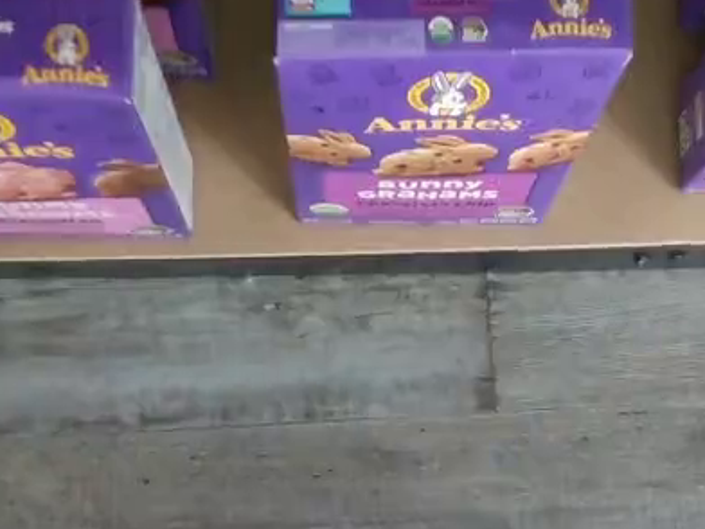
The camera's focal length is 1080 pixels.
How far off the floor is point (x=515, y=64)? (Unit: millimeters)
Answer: 262
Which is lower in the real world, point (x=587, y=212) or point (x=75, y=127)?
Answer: point (x=587, y=212)
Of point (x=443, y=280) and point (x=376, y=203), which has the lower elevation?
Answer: point (x=443, y=280)
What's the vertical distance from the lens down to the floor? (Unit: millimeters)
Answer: 655
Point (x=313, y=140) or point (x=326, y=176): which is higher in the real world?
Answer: point (x=313, y=140)
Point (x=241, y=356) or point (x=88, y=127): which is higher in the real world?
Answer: point (x=88, y=127)
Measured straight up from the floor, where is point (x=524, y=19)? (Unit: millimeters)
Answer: 270
